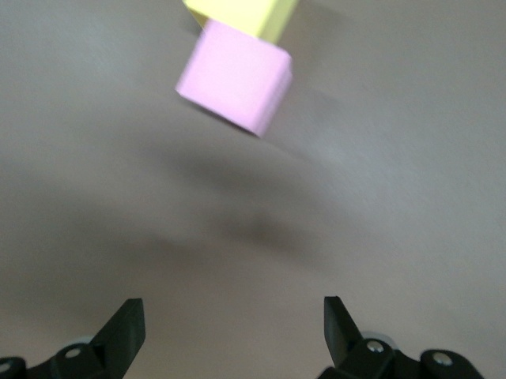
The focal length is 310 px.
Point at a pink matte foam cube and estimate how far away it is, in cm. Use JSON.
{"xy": [236, 76], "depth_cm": 21.9}
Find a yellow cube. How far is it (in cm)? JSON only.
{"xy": [262, 19], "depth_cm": 21.4}
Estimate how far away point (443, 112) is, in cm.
25.3
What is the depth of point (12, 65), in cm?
30.2
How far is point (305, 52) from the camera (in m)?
0.26
